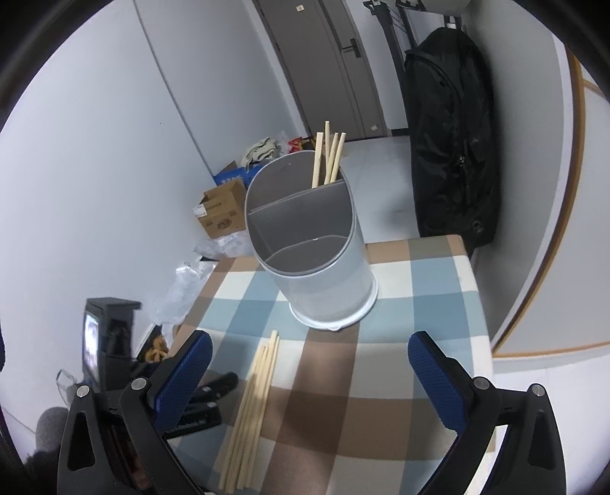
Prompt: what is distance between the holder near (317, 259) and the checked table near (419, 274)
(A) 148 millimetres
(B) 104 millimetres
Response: A

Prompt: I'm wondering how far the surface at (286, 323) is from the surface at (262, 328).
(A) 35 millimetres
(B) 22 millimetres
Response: A

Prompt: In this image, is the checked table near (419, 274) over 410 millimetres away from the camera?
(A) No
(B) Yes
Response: A

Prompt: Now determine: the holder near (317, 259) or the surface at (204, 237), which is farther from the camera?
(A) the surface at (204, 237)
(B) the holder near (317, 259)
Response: A

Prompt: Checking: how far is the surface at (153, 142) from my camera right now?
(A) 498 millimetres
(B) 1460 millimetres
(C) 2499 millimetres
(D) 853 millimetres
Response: D

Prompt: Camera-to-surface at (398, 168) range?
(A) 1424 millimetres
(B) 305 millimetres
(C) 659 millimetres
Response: A

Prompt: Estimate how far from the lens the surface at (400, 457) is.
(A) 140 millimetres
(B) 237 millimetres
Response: A

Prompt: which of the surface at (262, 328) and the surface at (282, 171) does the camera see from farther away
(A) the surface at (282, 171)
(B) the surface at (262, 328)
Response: B

